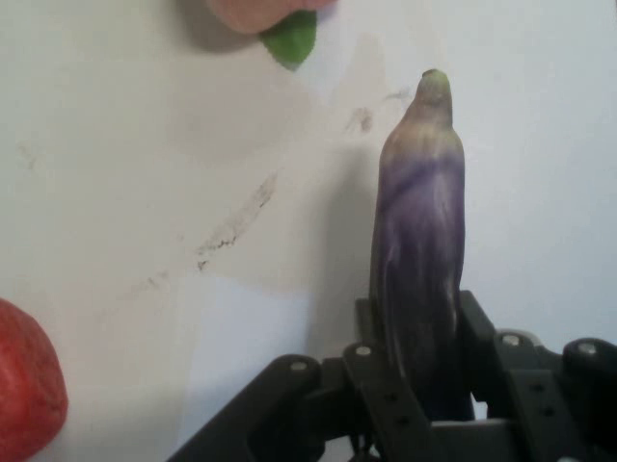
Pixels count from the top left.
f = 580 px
range to the surface at <197, 176> (centimetres) = 24.5
farther object (the surface at <52, 232> | the eggplant at <419, 242>) = surface at <52, 232>
the surface at <587, 255> distance to camera (centimetres) = 26.0
the surface at <26, 154> distance to camera (centimetres) = 23.9
